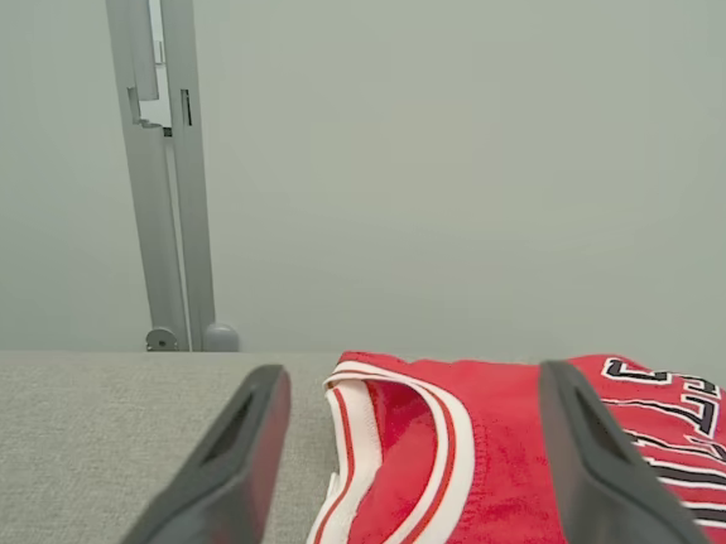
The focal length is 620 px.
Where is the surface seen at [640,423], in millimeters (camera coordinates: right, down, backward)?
(125, 68, -270)

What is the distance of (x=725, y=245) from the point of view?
71.2 centimetres

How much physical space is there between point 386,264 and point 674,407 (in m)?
0.462

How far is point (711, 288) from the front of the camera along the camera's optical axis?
736 mm

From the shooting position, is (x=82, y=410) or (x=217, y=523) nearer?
(x=217, y=523)

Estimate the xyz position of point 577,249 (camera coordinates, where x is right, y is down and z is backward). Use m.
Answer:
(0.248, -0.025, -0.716)

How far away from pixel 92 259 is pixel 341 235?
27.8 cm

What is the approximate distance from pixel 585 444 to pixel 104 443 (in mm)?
307

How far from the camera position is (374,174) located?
0.683 m

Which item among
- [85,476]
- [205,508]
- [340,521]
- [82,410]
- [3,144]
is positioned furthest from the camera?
[3,144]

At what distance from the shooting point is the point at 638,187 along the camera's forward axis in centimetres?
68.7

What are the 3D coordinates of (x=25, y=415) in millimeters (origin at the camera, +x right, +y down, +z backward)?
(-192, 82, -353)

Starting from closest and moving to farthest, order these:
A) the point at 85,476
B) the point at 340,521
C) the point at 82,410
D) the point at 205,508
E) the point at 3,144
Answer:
the point at 205,508 → the point at 340,521 → the point at 85,476 → the point at 82,410 → the point at 3,144

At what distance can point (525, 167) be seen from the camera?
0.680 metres

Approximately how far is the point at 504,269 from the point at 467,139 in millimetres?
158

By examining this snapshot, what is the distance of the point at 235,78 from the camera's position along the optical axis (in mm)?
646

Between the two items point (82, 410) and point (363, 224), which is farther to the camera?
point (363, 224)

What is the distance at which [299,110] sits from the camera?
657mm

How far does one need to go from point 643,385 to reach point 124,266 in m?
0.586

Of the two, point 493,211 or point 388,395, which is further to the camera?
point 493,211

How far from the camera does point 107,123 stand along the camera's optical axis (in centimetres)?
65.4

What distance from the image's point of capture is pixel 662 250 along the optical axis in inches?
28.17

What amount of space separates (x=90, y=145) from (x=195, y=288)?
0.186 metres
